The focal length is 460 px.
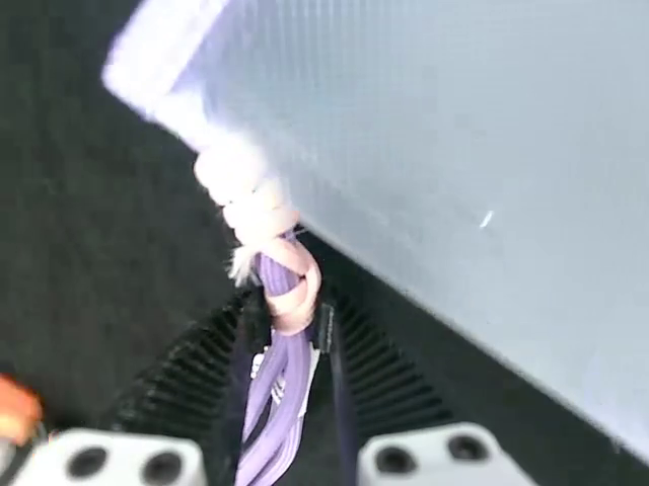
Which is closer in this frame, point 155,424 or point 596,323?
point 155,424

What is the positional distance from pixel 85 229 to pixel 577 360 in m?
0.159

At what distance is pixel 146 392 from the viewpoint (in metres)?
0.090

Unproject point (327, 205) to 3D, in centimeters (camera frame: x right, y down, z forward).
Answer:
(0.2, -0.9, 12.6)

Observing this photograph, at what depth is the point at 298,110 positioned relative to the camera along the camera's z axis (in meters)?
0.113

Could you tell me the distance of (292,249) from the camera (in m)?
0.119

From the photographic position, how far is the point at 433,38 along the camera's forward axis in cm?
10.3

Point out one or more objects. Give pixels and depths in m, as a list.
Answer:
- pouch [457, 143]: 0.115 m

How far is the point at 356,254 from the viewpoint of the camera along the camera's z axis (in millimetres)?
134

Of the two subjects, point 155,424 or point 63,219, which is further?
point 63,219

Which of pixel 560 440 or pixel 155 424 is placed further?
pixel 560 440

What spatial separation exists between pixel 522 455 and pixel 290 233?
0.133 metres

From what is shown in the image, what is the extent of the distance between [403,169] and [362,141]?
0.043ft

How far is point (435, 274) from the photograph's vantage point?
0.136m

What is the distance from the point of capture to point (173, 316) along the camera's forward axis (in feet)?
0.495

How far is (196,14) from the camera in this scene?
10.4 cm

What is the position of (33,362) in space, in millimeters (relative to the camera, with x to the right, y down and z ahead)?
(-102, 45, 165)

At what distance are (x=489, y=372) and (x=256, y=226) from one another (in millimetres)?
96
